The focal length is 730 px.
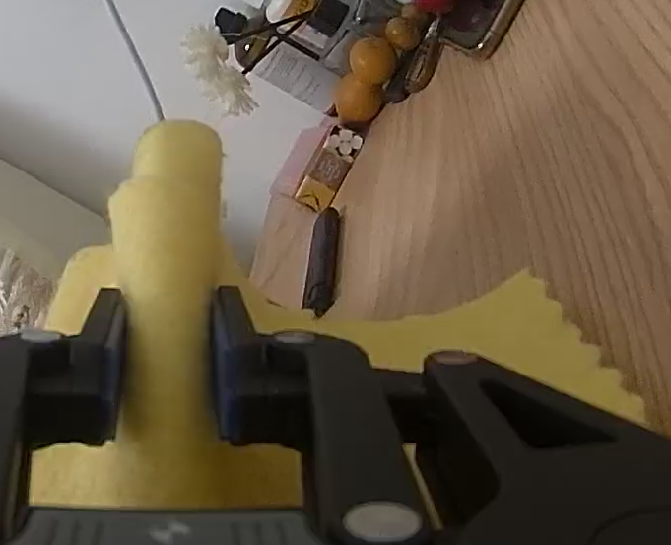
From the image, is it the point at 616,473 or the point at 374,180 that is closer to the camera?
the point at 616,473

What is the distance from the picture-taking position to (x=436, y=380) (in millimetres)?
90

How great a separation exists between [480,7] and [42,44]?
38.8 centimetres

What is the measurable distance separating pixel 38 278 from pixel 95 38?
20.5 cm

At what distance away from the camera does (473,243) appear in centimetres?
26.1

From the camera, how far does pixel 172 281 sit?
125 millimetres

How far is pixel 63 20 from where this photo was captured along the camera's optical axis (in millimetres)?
536

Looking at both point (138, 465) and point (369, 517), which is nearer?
point (369, 517)

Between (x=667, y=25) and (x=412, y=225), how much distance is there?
0.15 meters

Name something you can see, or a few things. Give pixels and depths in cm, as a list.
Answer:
- yellow cloth (174,285): 12.5 cm

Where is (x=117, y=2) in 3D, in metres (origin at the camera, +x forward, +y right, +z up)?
(0.525, -0.166, 0.209)

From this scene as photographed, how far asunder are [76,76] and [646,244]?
520 mm

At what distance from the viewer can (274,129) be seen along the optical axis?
0.59 meters

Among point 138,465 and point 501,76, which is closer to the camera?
point 138,465

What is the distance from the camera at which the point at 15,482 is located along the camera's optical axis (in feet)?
0.20

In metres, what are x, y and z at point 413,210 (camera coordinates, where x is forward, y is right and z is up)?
(0.326, 0.035, 0.027)

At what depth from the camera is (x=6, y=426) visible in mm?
70

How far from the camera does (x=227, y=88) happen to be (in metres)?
0.43
